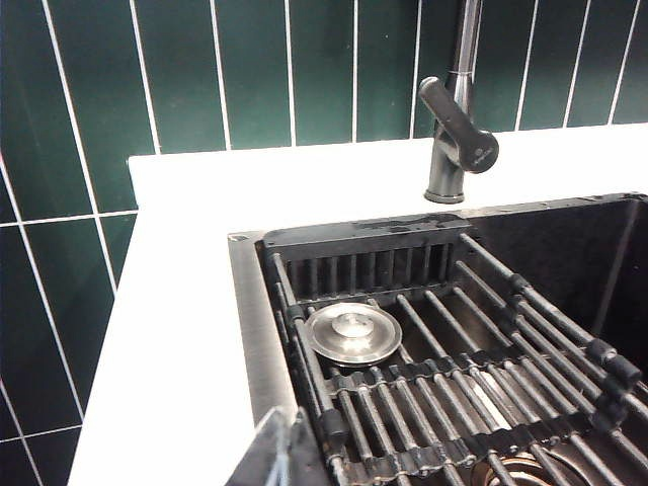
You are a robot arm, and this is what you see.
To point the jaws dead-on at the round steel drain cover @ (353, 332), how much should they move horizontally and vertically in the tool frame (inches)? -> right by 1, then down by 7
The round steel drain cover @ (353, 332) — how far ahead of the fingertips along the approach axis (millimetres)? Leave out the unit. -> 245
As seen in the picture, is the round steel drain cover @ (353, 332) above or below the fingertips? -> above
